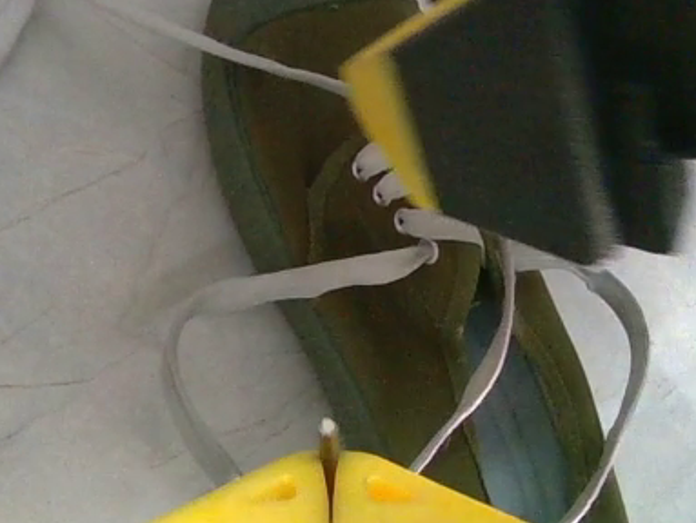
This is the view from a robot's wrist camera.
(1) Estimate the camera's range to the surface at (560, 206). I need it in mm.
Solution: That's 130 millimeters.
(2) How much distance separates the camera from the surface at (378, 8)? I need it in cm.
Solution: 24.9 centimeters, roughly.
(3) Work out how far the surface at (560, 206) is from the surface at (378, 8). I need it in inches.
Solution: Straight line: 5.8 inches.
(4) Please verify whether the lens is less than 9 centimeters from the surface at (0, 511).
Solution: no
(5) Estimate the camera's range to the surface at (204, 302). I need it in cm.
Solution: The depth is 23.0 centimeters.
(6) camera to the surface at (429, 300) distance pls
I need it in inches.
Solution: About 8.3 inches.
